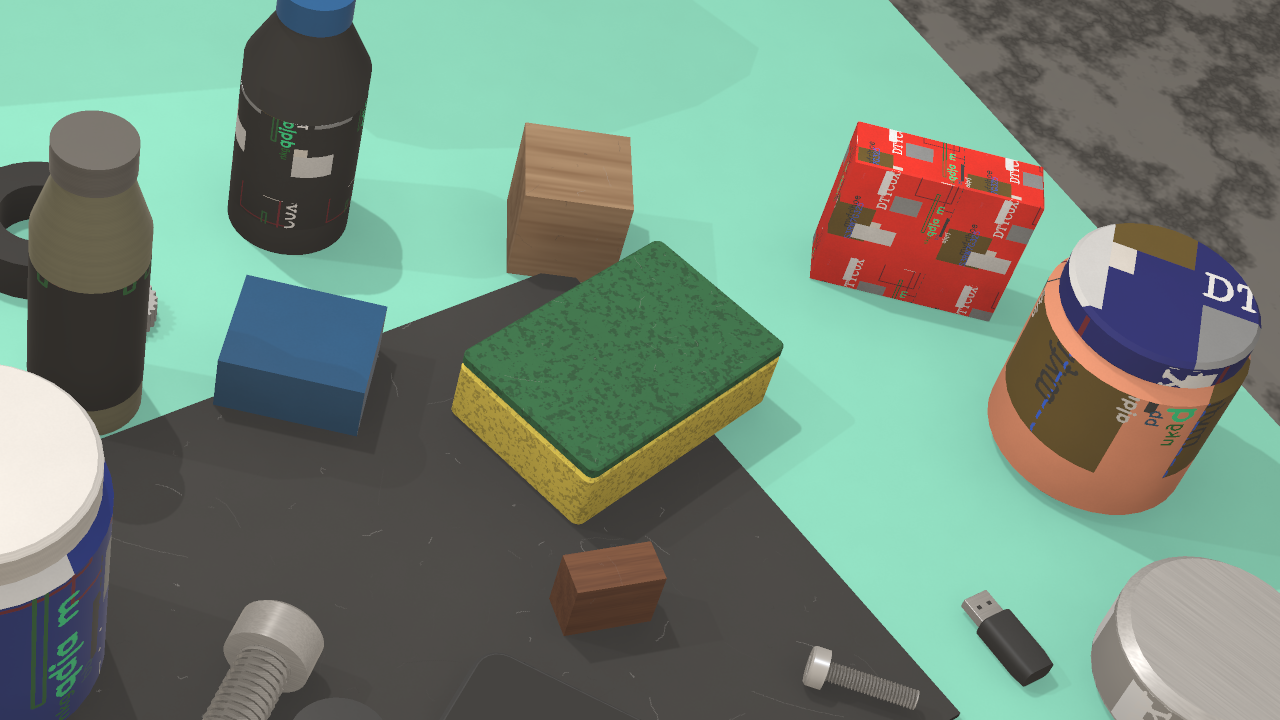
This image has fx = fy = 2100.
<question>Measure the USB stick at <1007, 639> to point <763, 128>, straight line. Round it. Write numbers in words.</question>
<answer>twelve inches</answer>
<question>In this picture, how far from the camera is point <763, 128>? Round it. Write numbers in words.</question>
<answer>forty inches</answer>
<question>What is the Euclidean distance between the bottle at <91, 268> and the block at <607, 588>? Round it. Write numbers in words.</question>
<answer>eight inches</answer>
